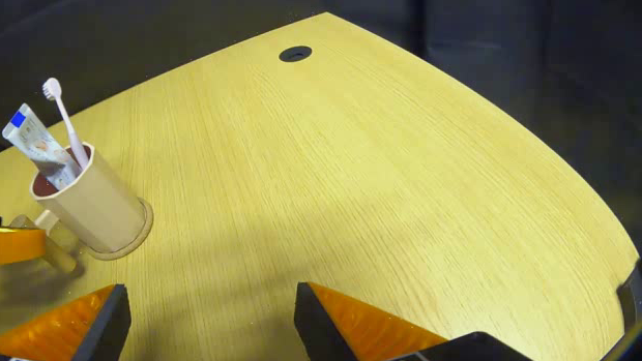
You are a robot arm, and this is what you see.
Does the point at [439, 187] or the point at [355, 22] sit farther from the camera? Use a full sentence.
As for the point at [439, 187] and the point at [355, 22], the farther away is the point at [355, 22].
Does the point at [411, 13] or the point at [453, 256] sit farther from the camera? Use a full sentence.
As for the point at [411, 13] and the point at [453, 256], the farther away is the point at [411, 13].
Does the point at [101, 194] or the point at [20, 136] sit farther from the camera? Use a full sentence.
As for the point at [101, 194] and the point at [20, 136], the farther away is the point at [101, 194].
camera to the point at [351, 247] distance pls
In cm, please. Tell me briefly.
Measured from the camera, the point at [351, 247] is 25.3cm away.
